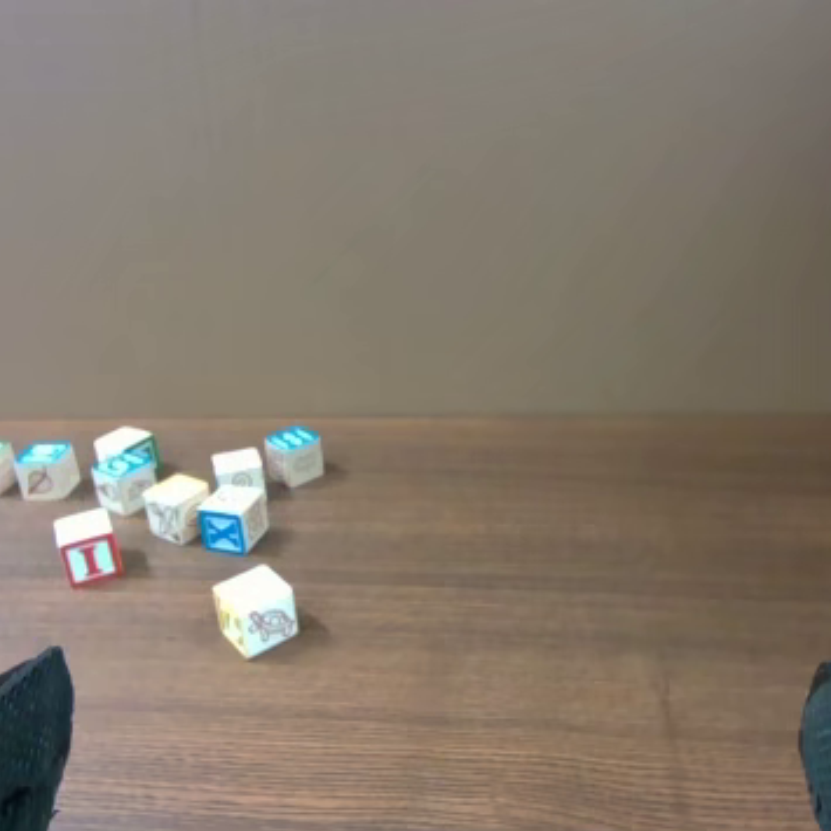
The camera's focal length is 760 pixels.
Question: How far do the fingertips need to slide left or right to match up with the cream cube located at (x=176, y=495)? Tell me briefly.
Answer: Estimate: 6.5 inches to the left.

Question: Forward gap along the gripper's pointing direction between gripper tips and the cream cube located at (x=176, y=495)? Tell me briefly.
Answer: 13.3 inches from the fingertips.

